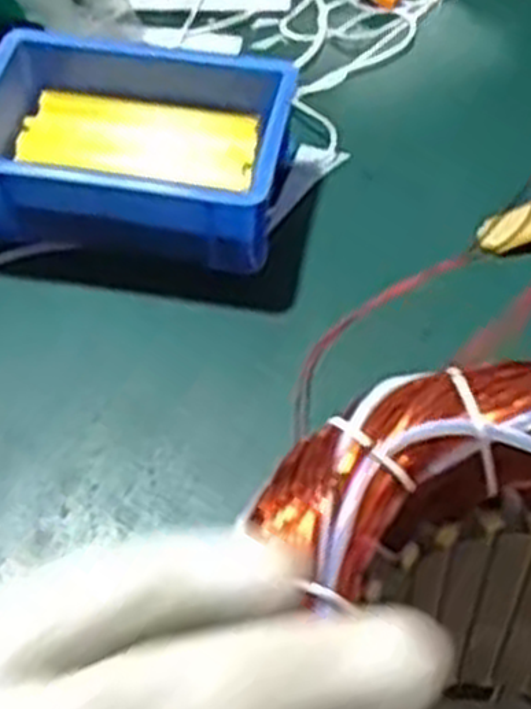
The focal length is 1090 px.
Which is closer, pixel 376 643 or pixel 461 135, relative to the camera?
pixel 376 643

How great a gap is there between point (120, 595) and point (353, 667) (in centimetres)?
3.9

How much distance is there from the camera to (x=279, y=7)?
626 mm

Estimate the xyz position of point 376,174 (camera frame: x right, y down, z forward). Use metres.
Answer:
(0.058, -0.094, 0.564)

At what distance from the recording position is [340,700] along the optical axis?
170mm

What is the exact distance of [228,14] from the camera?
0.622 metres

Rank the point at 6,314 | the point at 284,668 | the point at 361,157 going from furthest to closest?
the point at 361,157, the point at 6,314, the point at 284,668

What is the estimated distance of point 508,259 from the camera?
517 millimetres

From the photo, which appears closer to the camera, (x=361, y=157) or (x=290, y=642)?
(x=290, y=642)

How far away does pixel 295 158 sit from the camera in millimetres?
549

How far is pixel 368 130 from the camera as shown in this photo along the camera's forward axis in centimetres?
57.4

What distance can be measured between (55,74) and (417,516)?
1.207 feet

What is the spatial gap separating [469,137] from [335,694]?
1.521ft

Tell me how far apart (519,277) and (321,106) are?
14.3 cm

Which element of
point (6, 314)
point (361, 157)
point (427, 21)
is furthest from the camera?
point (427, 21)

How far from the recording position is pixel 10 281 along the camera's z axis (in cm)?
52.1

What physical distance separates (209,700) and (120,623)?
0.023 meters

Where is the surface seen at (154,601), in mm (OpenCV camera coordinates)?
(-18, 40, 180)

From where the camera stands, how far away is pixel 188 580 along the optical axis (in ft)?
0.596

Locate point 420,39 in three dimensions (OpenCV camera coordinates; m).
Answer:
(0.089, -0.182, 0.616)

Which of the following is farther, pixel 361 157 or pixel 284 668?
pixel 361 157

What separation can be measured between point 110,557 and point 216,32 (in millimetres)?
482

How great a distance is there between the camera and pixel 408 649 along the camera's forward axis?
0.177m
